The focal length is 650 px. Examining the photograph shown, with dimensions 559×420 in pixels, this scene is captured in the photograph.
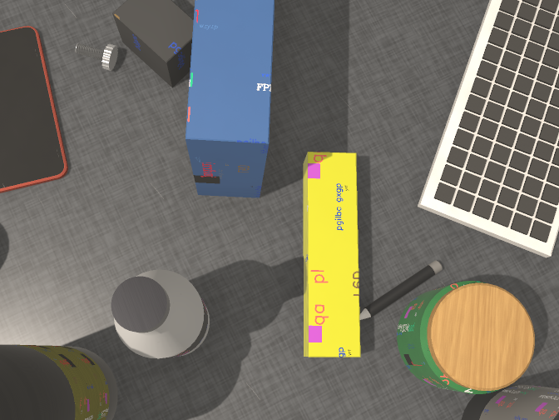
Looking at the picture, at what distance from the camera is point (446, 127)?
624mm

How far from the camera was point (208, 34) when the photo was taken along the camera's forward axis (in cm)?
45.8

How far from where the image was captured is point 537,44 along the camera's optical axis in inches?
25.20

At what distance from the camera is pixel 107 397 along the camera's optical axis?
514 millimetres

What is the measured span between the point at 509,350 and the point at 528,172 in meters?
0.20

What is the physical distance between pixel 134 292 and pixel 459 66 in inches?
17.19

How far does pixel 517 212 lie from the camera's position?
1.984 ft

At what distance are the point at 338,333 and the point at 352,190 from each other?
125 mm

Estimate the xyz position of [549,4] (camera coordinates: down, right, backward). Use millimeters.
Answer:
(-206, 271, -650)

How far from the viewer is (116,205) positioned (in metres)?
0.59

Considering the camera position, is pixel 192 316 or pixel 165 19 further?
pixel 165 19

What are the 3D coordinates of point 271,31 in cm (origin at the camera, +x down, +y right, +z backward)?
(-12.7, -0.6, -46.2)

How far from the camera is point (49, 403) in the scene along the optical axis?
35.6 cm

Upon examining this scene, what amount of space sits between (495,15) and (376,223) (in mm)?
245

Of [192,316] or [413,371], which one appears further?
[413,371]

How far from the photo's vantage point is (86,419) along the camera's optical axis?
442mm

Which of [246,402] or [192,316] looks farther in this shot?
[246,402]
